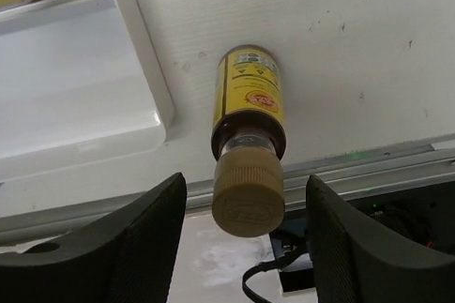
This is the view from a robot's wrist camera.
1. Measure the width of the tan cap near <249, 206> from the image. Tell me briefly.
Looks like 1.0 in.
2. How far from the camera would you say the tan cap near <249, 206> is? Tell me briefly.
The tan cap near <249, 206> sits about 5.4 in away.
